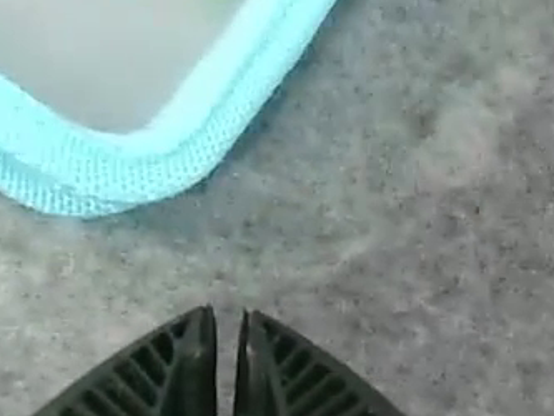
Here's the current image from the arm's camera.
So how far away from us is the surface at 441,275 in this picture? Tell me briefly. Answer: I'd say 15.4 cm.
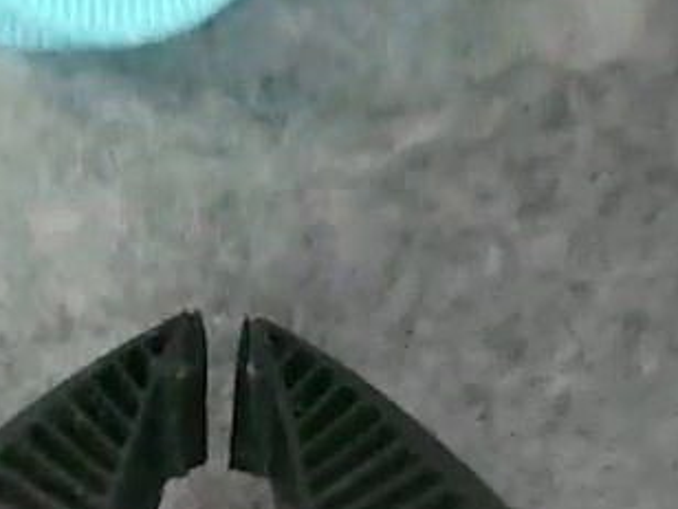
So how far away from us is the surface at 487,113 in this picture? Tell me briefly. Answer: I'd say 14.6 cm.
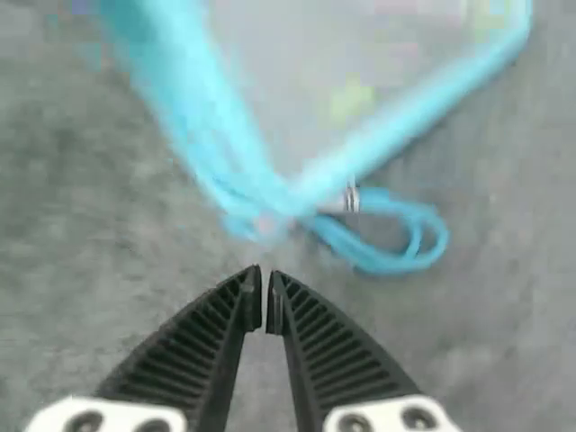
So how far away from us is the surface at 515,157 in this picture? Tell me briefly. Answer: I'd say 24.5 cm.
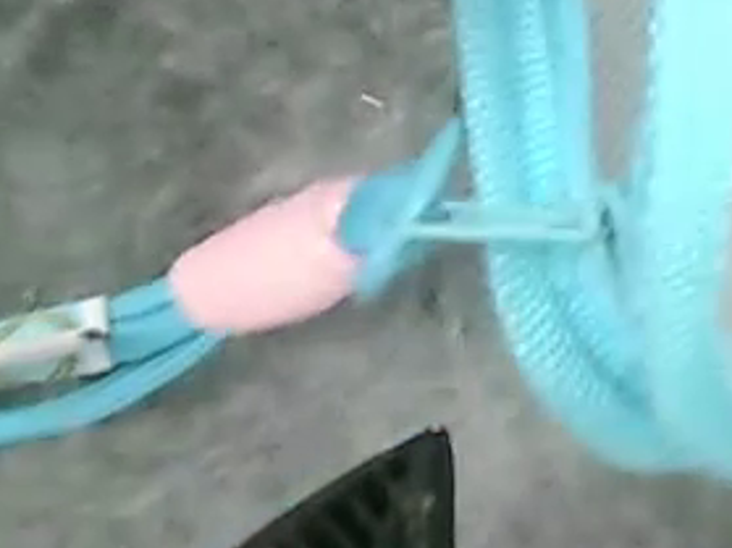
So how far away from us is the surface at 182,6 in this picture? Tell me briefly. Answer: I'd say 20.7 cm.
